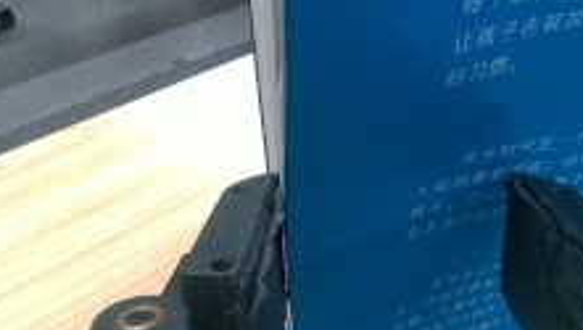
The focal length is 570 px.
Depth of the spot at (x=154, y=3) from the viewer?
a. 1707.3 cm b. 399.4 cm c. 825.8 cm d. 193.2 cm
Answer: d.
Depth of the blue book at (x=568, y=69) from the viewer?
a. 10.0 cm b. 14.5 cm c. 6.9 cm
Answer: a.
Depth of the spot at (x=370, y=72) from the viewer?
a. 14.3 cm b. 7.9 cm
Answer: b.
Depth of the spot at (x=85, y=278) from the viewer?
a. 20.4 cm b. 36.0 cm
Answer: b.
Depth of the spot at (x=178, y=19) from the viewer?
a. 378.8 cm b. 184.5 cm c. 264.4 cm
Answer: b.
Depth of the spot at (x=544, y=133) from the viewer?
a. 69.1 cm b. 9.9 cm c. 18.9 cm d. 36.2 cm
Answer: b.
